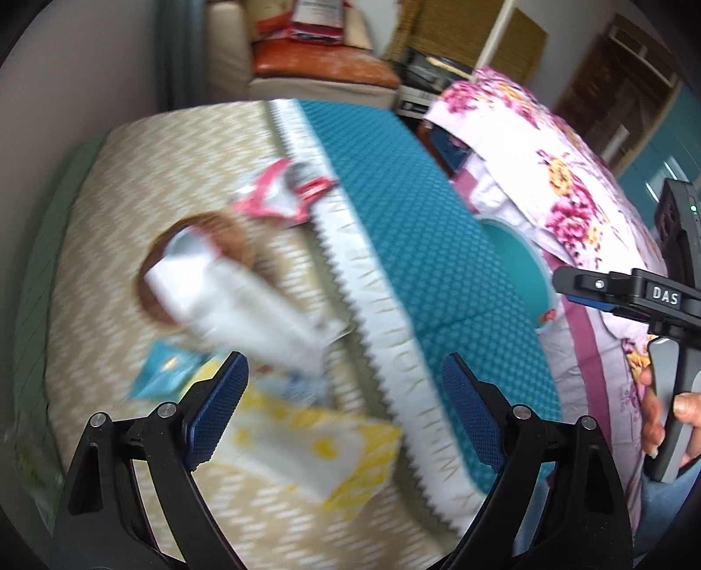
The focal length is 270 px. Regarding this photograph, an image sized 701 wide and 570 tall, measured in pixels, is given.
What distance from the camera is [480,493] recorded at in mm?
155

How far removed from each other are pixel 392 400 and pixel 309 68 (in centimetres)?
110.0

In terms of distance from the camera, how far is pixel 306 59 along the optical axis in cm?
77.5

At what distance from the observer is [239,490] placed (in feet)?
0.443

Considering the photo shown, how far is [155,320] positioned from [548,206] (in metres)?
0.680

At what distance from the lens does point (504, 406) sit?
2.79 inches

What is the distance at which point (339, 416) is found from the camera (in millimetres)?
150

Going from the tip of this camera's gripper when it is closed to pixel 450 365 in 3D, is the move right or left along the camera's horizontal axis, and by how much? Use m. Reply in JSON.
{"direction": "right", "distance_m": 0.046}

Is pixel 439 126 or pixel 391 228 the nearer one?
pixel 391 228

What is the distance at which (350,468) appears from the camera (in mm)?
133

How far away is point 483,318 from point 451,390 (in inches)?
7.07

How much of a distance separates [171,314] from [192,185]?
0.514 feet

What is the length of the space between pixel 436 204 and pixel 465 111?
21.65 inches

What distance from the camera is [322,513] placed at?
0.138 metres

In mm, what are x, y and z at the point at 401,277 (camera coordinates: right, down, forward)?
(55, -7, 248)

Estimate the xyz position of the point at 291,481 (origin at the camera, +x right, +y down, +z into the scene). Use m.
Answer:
(-0.029, 0.111, 0.122)

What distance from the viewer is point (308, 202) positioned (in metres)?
0.261

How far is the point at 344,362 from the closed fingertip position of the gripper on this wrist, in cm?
7.2

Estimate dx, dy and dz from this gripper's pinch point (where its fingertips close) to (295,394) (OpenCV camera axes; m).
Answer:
(-0.027, 0.029, 0.017)

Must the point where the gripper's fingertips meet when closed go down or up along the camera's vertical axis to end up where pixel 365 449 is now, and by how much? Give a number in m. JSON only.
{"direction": "down", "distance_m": 0.065}

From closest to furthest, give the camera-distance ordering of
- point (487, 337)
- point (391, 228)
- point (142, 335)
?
point (142, 335)
point (487, 337)
point (391, 228)

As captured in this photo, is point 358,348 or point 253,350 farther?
point 358,348

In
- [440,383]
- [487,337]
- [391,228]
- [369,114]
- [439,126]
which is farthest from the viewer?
[439,126]

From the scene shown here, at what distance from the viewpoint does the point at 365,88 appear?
89.7cm

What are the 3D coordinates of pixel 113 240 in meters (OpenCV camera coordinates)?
(-0.230, -0.045, 0.195)

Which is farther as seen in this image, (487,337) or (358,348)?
(487,337)

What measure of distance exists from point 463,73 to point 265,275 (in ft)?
5.194
